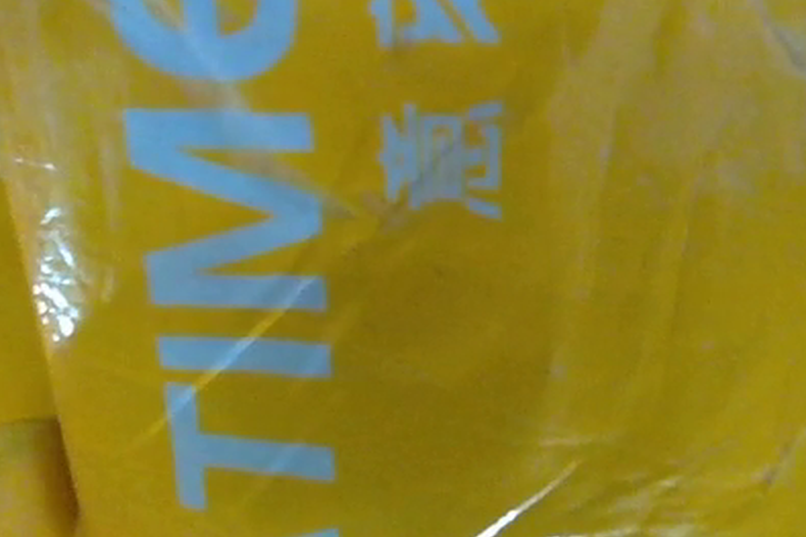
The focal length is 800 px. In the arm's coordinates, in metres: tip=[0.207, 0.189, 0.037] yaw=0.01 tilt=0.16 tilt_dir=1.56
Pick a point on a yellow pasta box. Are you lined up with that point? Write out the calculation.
Yellow pasta box: pixel (462, 29)
Going straight down, the gripper lands at: (439, 458)
Gap right in the image: about 0.002 m
Gap up in the image: about 0.052 m
Image right, in the arm's axes = (cos(yaw), sin(yaw)) = (cos(0.01), sin(0.01)) = (1.000, 0.010)
Image up, in the arm's axes = (-sin(yaw), cos(yaw)) = (-0.010, 1.000)
Move = gap right * image right + gap up * image up = 0.002 * (1.000, 0.010) + 0.052 * (-0.010, 1.000) = (0.001, 0.052) m
Goal = tip + move = (0.207, 0.189) + (0.001, 0.052) = (0.208, 0.241) m
Length of the move = sqrt(0.001^2 + 0.052^2) = 0.052 m
Lined up (within 0.02 m)? 0.052 >= 0.02, so no
